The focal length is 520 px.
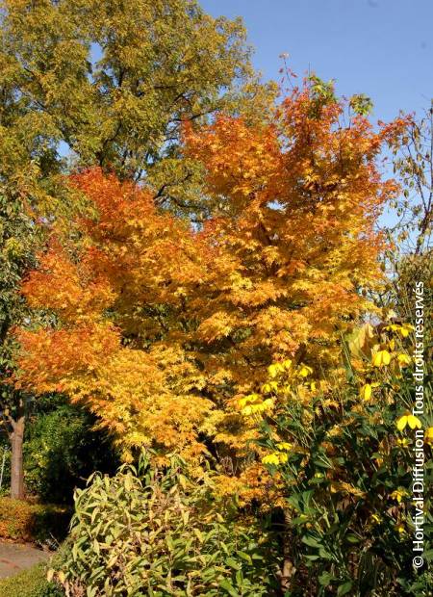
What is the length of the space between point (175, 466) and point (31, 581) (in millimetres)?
2607

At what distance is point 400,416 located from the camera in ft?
9.45

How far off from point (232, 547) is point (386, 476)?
2.02m

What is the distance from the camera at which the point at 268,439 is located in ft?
10.6

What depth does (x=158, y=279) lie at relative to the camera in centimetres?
702

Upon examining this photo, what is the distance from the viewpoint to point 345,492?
10.8 ft

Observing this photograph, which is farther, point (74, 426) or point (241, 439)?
point (74, 426)

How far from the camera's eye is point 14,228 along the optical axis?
9.54m

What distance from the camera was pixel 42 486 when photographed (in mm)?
13266

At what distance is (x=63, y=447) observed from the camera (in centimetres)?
1292

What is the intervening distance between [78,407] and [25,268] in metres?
4.71

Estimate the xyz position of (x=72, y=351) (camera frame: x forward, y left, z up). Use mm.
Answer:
(6242, 1734, -644)

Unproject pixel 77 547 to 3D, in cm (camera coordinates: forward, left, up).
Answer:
(432, 116, -207)

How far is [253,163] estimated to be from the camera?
6660 mm

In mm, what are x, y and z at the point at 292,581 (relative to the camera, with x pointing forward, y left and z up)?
(3705, -547, -2020)

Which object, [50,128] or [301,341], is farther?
[50,128]

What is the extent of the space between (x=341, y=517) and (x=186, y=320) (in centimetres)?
520

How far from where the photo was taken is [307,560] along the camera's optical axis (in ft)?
10.4

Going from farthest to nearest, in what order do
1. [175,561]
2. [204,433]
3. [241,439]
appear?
[204,433], [241,439], [175,561]

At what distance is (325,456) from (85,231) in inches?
251

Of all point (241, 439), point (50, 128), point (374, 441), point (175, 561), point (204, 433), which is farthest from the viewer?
point (50, 128)

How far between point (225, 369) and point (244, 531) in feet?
8.94
